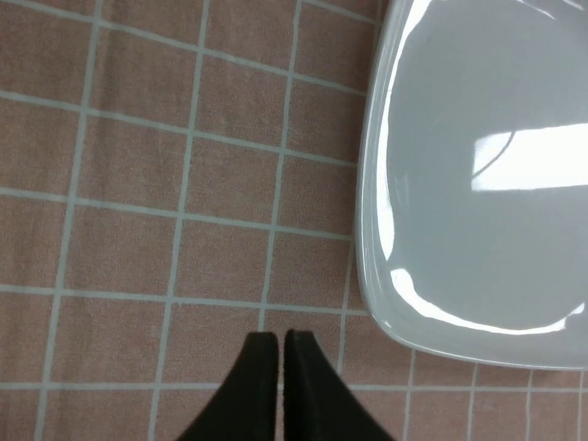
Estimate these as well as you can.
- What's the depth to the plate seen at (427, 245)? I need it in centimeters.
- Approximately 31.3 centimeters.
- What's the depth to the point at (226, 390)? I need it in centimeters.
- Approximately 8.9 centimeters.
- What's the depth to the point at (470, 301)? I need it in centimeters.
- Approximately 32.7 centimeters.
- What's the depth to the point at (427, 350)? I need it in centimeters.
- Approximately 29.7 centimeters.
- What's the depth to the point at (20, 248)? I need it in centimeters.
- Approximately 21.7 centimeters.
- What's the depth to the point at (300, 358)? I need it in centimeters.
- Approximately 10.1 centimeters.
